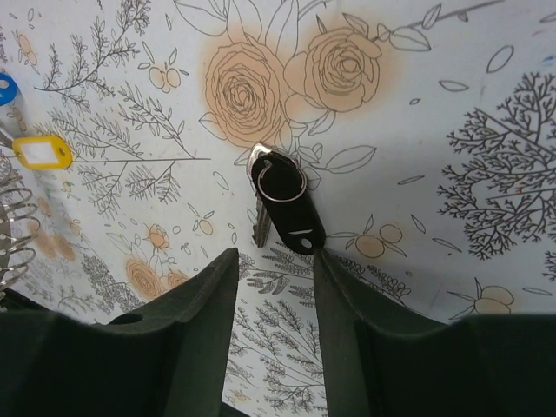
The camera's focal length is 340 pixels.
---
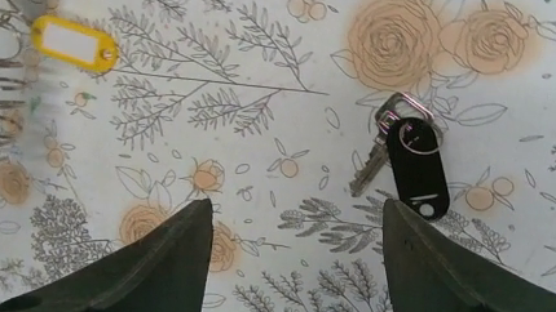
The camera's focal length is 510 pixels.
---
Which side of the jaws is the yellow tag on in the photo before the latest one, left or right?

left

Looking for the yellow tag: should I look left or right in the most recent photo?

left

